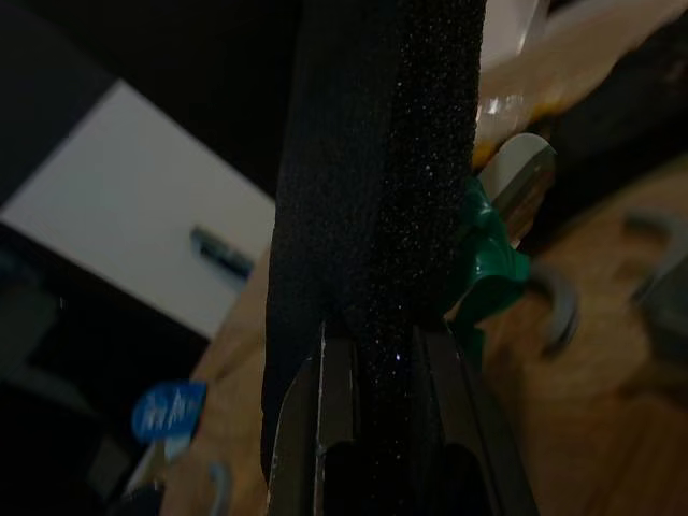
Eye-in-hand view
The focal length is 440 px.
The distance from the camera to pixel <519, 149> is 19.9 centimeters.
The distance between the lens and pixel <518, 163> is 19.7 centimeters.
Relative to the camera, pixel <183, 391> sits at a depth of 51.5 centimeters.
